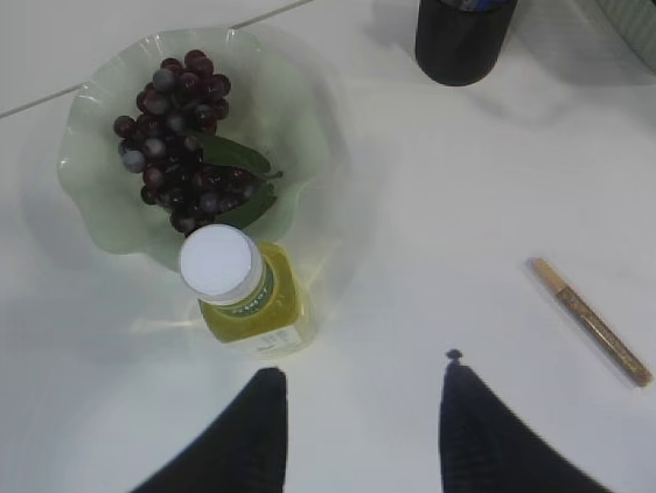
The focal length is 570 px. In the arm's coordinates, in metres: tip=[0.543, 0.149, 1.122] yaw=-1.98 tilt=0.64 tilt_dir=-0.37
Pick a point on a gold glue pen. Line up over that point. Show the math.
Gold glue pen: pixel (566, 296)
Going straight down, the gripper lands at: (369, 413)
Offset right in the picture ≈ 0.163 m
Offset up in the picture ≈ 0.096 m
Picture right, in the arm's axes = (cos(yaw), sin(yaw)) = (cos(-1.98), sin(-1.98)) = (-0.398, -0.917)
Picture up, in the arm's axes = (-sin(yaw), cos(yaw)) = (0.917, -0.398)
Move = offset right × picture right + offset up × picture up = 0.163 × (-0.398, -0.917) + 0.096 × (0.917, -0.398) = (0.023, -0.188) m
New position = tip + move = (0.543, 0.149) + (0.023, -0.188) = (0.566, -0.039) m
Length of the move = √(0.023² + (-0.188)²) = 0.189 m
Lined up already (within 0.02 m)? 0.189 ≥ 0.02, so no
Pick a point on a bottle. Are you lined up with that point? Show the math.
Bottle: pixel (255, 305)
Going straight down, the gripper lands at: (369, 413)
Offset right in the picture ≈ -0.066 m
Offset up in the picture ≈ 0.059 m
Picture right, in the arm's axes = (cos(yaw), sin(yaw)) = (cos(-1.98), sin(-1.98)) = (-0.398, -0.917)
Picture up, in the arm's axes = (-sin(yaw), cos(yaw)) = (0.917, -0.398)
Move = offset right × picture right + offset up × picture up = -0.066 × (-0.398, -0.917) + 0.059 × (0.917, -0.398) = (0.080, 0.037) m
New position = tip + move = (0.543, 0.149) + (0.080, 0.037) = (0.623, 0.186) m
Length of the move = √(0.080² + 0.037²) = 0.088 m
Lined up (within 0.02 m)? 0.088 ≥ 0.02, so no
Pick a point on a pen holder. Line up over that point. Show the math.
Pen holder: pixel (458, 42)
Going straight down, the gripper lands at: (369, 413)
Offset right in the picture ≈ 0.074 m
Offset up in the picture ≈ 0.302 m
Picture right, in the arm's axes = (cos(yaw), sin(yaw)) = (cos(-1.98), sin(-1.98)) = (-0.398, -0.917)
Picture up, in the arm's axes = (-sin(yaw), cos(yaw)) = (0.917, -0.398)
Move = offset right × picture right + offset up × picture up = 0.074 × (-0.398, -0.917) + 0.302 × (0.917, -0.398) = (0.247, -0.188) m
New position = tip + move = (0.543, 0.149) + (0.247, -0.188) = (0.790, -0.039) m
Length of the move = √(0.247² + (-0.188)²) = 0.310 m
Lined up already (within 0.02 m)? 0.310 ≥ 0.02, so no
